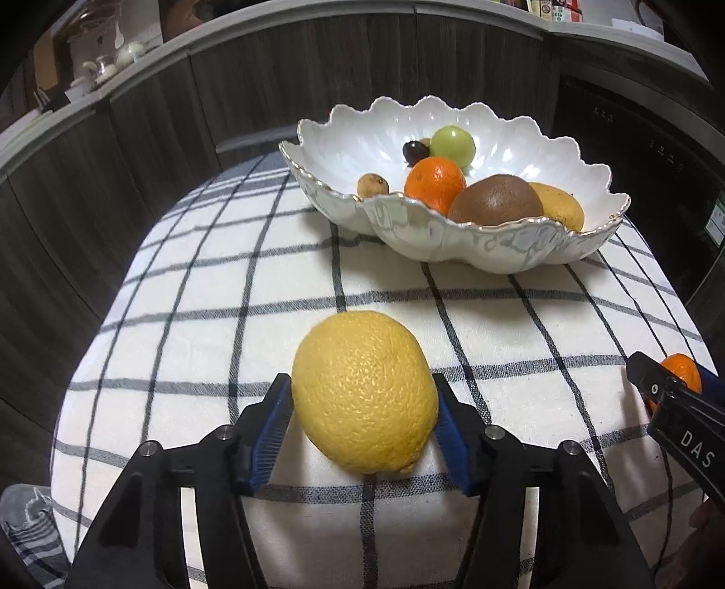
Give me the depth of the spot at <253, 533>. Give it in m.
approximately 0.086 m
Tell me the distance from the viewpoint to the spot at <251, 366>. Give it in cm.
approximately 14.2 cm
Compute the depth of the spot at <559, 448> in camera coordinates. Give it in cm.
approximately 6.0 cm
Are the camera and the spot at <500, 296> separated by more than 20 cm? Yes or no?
no
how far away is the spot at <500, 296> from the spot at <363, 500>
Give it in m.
approximately 0.140 m
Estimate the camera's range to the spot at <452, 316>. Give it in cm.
approximately 15.4 cm
